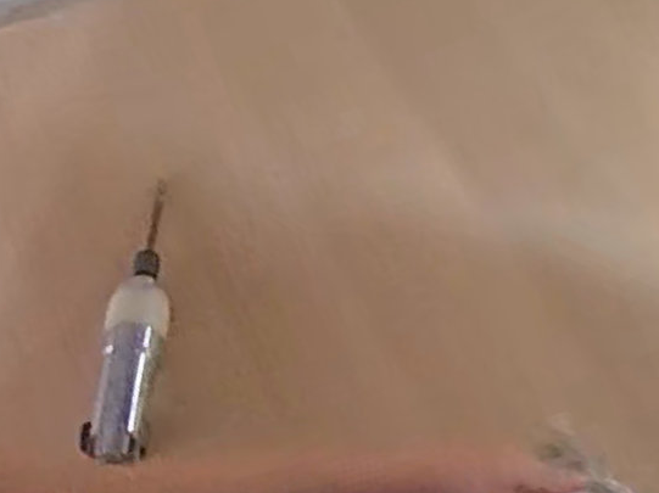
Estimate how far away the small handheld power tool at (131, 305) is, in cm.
65.3
